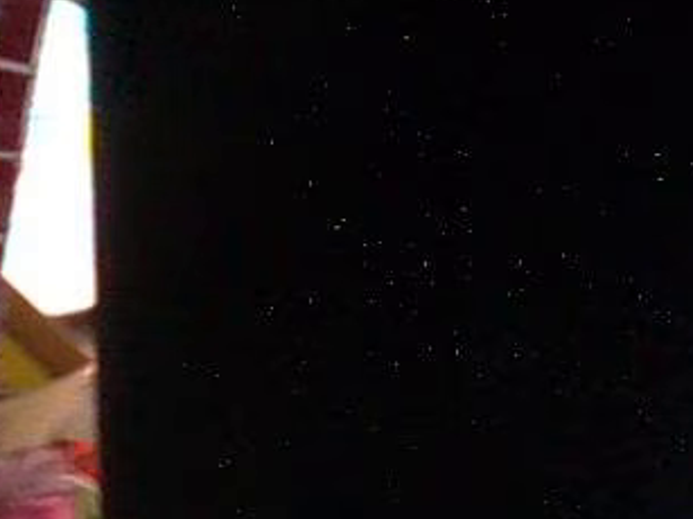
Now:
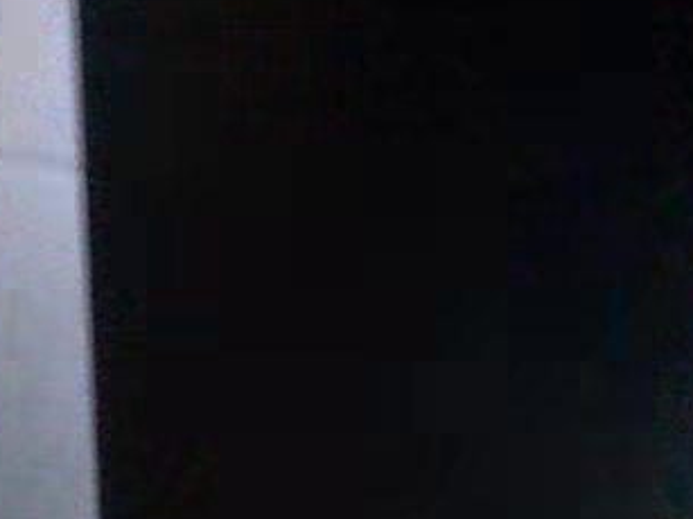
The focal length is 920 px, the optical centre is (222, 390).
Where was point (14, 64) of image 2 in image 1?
out of view
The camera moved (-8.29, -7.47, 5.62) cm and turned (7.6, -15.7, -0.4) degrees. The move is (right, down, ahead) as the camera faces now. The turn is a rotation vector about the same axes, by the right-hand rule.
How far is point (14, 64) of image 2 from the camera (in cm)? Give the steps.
Same point in image 1: out of view, so can't triangulate
Depth by eye ≈ 49.2 cm
